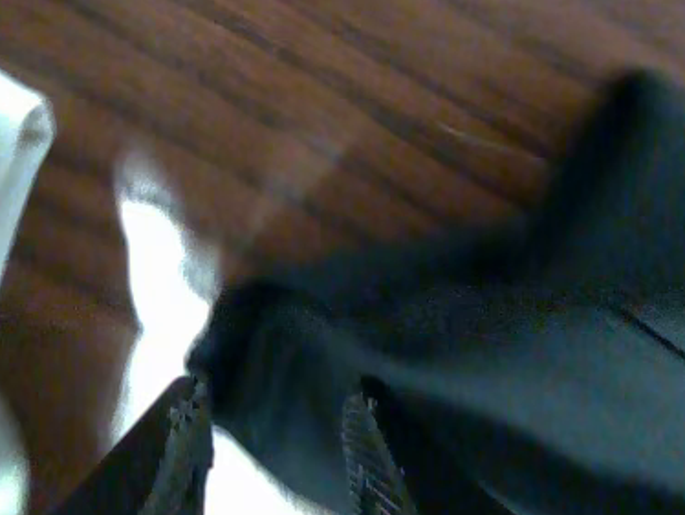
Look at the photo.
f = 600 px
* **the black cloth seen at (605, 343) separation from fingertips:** 62 mm
